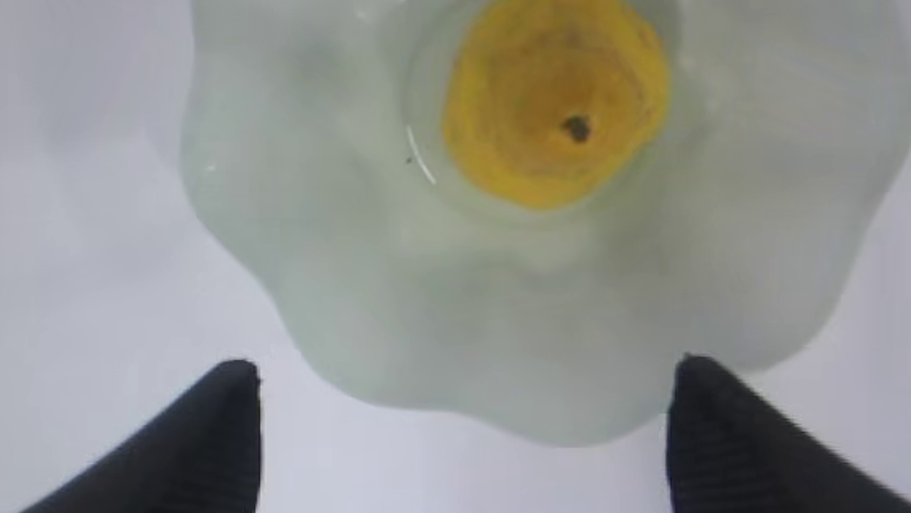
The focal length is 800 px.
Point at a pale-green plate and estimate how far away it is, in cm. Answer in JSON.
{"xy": [306, 215], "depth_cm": 29.2}
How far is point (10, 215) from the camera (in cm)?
29.3
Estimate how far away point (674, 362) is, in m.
0.295
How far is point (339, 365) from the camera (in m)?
0.293
